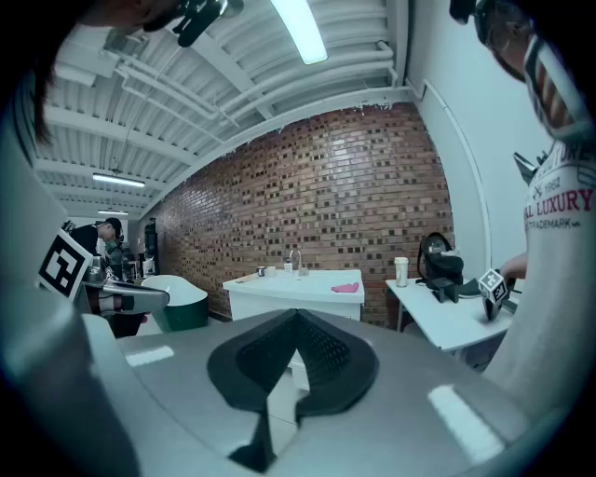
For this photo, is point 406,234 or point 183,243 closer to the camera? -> point 406,234
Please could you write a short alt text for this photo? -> Fisheye view from a gripper in a room with a brick wall, a white sink unit, a bathtub and people at the sides.
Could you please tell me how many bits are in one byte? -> Eight bits
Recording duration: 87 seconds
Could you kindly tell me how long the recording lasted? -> The recording lasted 87 seconds.
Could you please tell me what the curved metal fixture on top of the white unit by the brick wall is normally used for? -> It is a faucet, which is normally used to supply and control running water.
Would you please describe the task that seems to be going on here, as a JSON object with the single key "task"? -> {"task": "people using hand-held grippers with square markers in a room with bathroom fixtures"}
